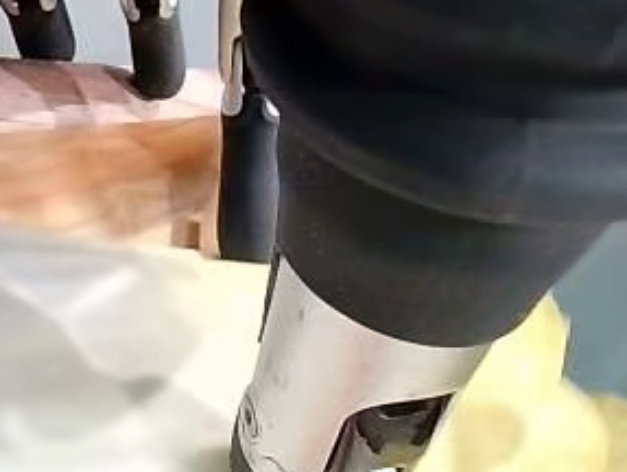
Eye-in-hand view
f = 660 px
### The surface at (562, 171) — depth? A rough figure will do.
Approx. 6 centimetres.

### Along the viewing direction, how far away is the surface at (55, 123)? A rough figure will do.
Approx. 16 centimetres.

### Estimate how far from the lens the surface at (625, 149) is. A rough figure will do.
Approx. 7 centimetres.

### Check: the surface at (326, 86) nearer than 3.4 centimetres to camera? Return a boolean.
False

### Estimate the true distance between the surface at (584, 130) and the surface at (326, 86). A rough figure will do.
Approx. 2 centimetres.

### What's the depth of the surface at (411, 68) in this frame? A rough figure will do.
Approx. 6 centimetres.

